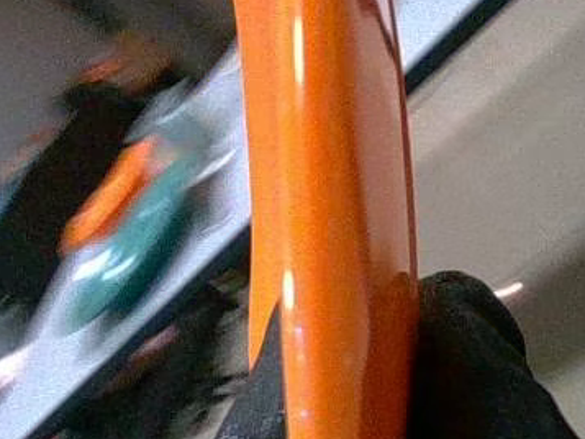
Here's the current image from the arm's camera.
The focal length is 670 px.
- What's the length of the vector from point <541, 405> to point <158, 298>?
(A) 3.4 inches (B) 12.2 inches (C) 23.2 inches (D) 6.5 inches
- C
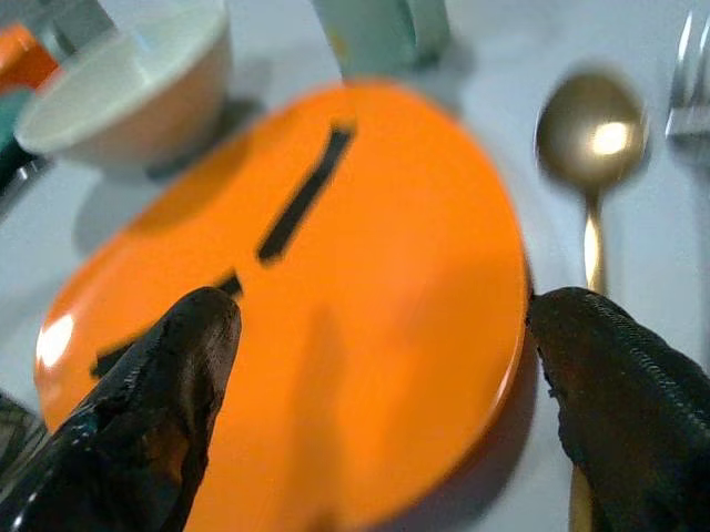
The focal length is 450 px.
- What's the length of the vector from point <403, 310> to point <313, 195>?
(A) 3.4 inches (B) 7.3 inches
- A
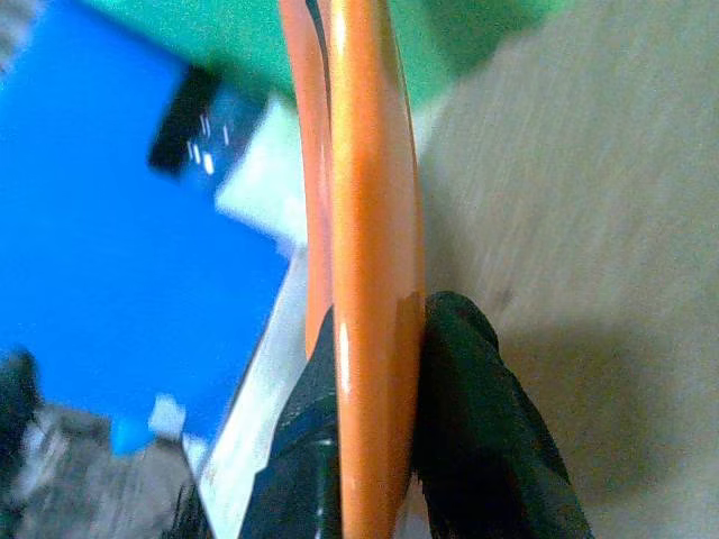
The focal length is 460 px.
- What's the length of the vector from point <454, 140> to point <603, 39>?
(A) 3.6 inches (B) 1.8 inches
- A
